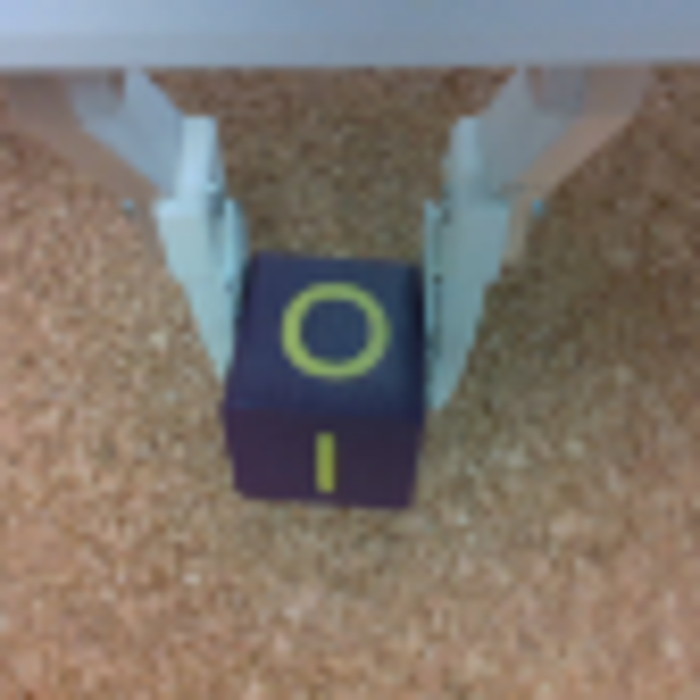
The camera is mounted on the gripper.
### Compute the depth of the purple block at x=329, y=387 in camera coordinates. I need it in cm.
16.0 cm from the camera.

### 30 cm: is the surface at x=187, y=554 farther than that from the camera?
no

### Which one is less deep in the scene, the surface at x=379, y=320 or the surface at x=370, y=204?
The surface at x=379, y=320.

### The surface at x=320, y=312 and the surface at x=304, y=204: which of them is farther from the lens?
I think the surface at x=304, y=204.

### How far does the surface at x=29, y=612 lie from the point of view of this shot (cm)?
Depth: 18.5 cm.

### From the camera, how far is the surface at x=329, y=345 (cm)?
Around 16.4 cm.

